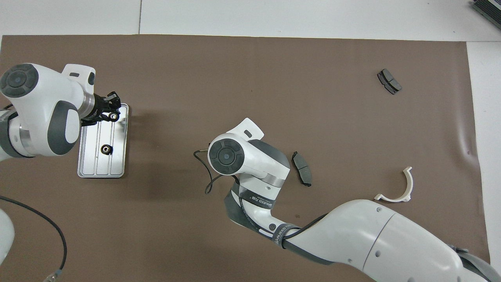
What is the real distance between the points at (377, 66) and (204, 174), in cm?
69.0
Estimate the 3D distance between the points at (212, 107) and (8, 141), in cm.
52.1
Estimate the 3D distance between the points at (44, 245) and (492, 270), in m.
1.092
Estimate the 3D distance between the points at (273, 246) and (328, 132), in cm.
40.6
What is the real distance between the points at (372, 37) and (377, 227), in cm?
76.3
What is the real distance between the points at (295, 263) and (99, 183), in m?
0.664
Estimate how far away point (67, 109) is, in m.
0.539
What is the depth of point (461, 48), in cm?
93.0
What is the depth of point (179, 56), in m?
0.922
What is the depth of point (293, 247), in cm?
49.0
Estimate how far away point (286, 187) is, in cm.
85.9
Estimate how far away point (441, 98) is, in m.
0.895
